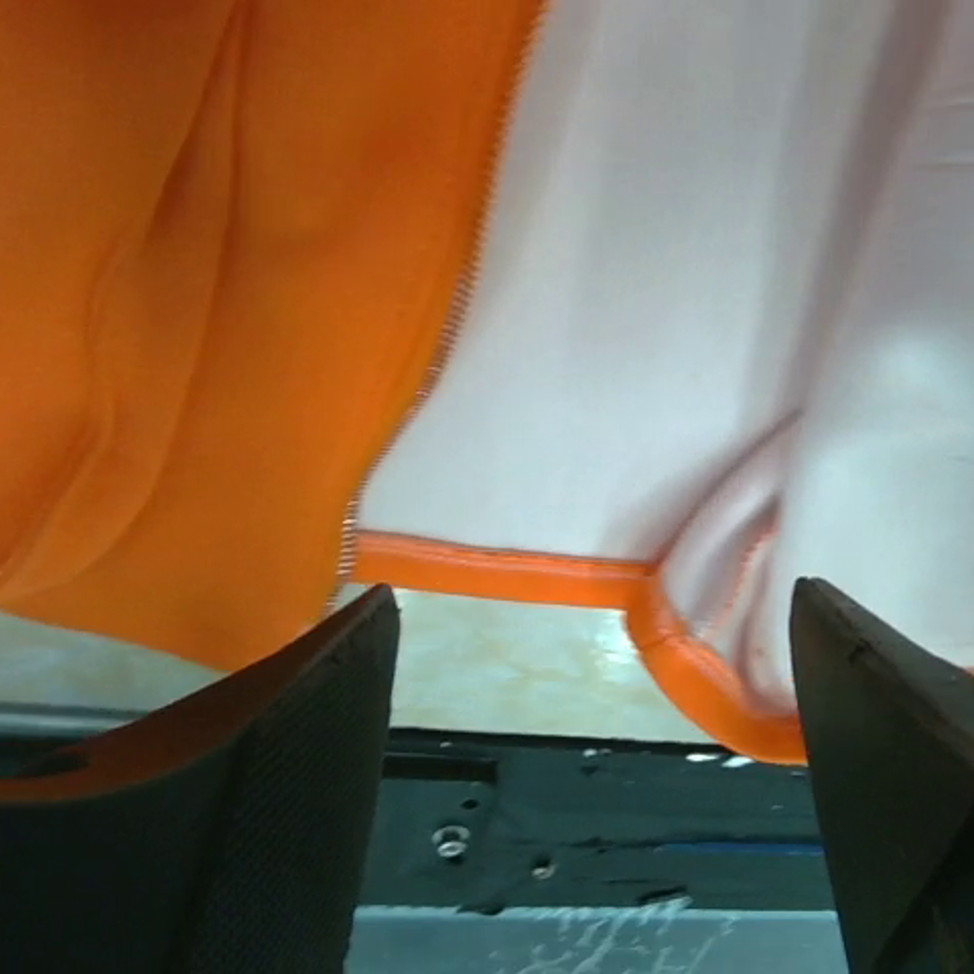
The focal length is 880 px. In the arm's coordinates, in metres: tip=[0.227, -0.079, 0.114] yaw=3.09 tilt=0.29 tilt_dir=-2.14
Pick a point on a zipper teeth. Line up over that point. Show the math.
Zipper teeth: at (524, 59)
Where the gripper would land: (545, 341)
Error right in the image ≈ -0.004 m
Error up in the image ≈ 0.071 m
Image right, in the arm's axes = (cos(yaw), sin(yaw)) = (cos(3.09), sin(3.09)) = (-0.999, 0.052)
Image up, in the arm's axes = (-sin(yaw), cos(yaw)) = (-0.052, -0.999)
Move = error right × image right + error up × image up = -0.004 × (-0.999, 0.052) + 0.071 × (-0.052, -0.999) = (0.000, -0.071) m
Target = tip + move = (0.227, -0.079) + (0.000, -0.071) = (0.227, -0.150) m
Distance to move = √(0.000² + (-0.071)²) = 0.071 m
Lined up already (within 0.02 m)? 0.071 ≥ 0.02, so no
